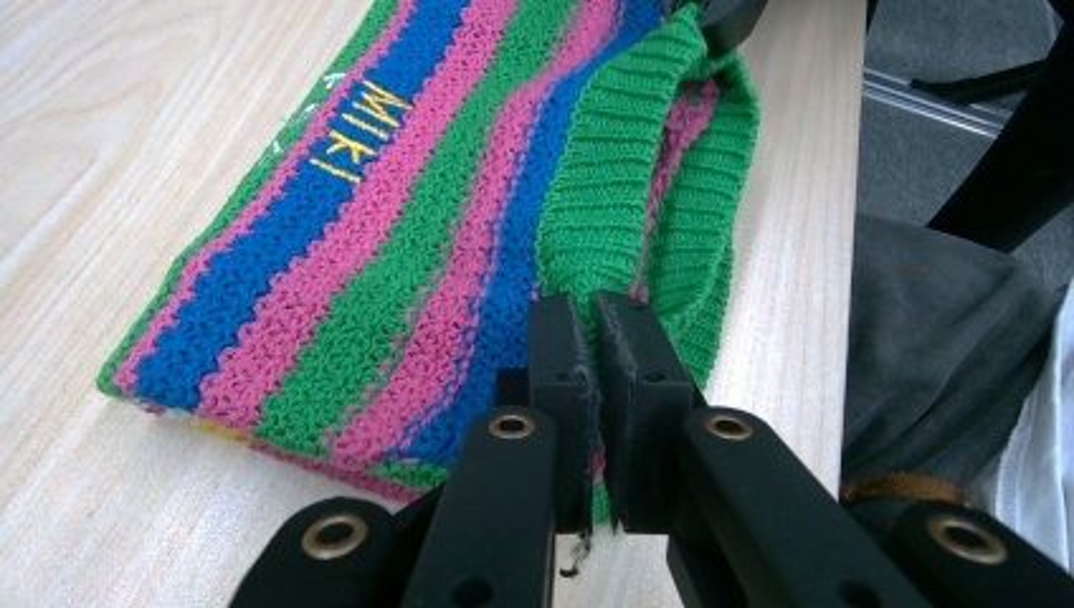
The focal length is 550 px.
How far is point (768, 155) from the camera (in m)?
0.19
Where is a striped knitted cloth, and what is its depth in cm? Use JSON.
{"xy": [419, 254], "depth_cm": 12.2}
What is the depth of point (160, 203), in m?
0.16
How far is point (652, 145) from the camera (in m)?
0.12
